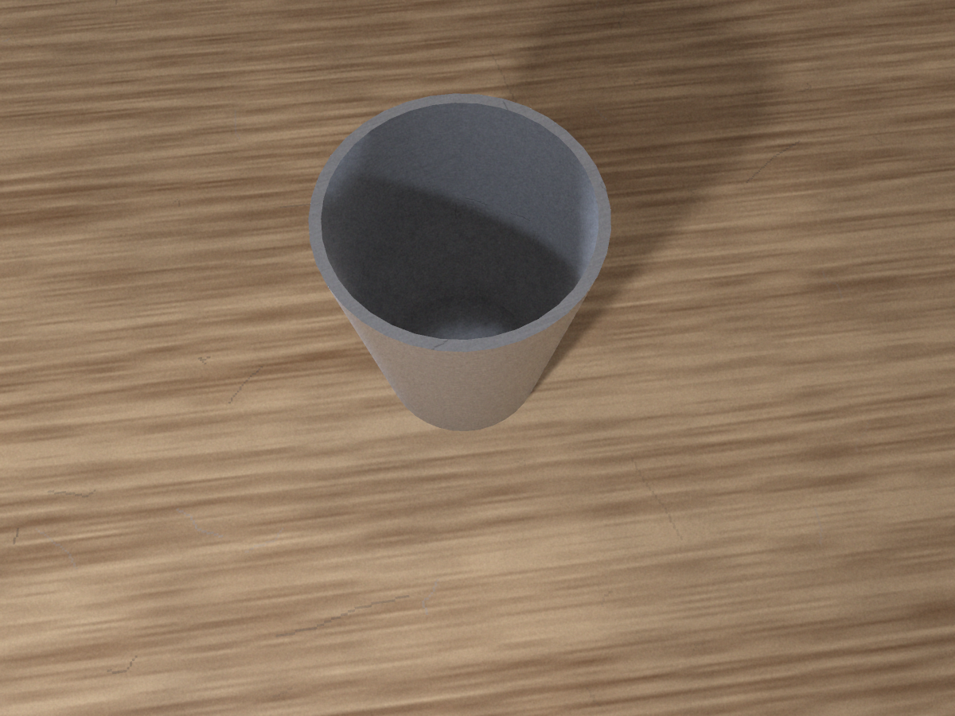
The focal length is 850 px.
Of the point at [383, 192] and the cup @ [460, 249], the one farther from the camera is the cup @ [460, 249].
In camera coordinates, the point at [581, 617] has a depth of 25.4 cm.
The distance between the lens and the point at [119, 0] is 34.9 cm.
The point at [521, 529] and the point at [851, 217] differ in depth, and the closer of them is the point at [521, 529].
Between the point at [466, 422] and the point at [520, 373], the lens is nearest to the point at [520, 373].
